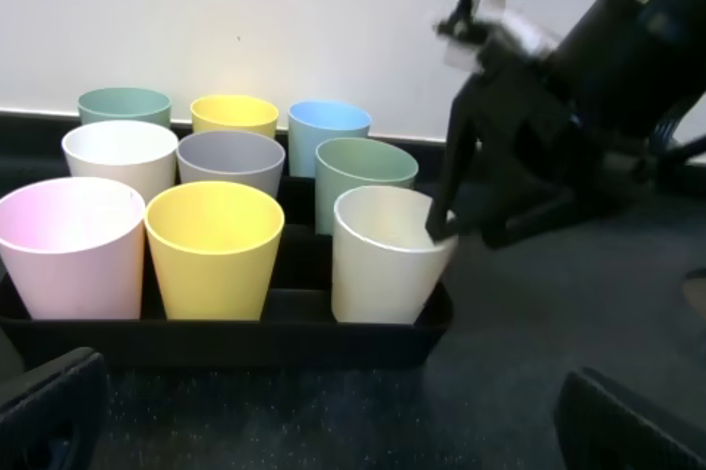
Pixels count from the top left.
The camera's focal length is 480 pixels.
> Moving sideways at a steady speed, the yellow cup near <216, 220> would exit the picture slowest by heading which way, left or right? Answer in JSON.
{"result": "right"}
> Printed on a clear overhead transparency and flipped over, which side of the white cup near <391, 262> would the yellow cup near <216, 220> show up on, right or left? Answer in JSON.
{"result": "right"}
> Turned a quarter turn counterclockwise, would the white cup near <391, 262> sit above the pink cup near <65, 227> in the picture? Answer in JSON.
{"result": "yes"}
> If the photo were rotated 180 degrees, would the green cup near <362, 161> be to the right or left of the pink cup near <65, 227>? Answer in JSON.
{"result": "left"}
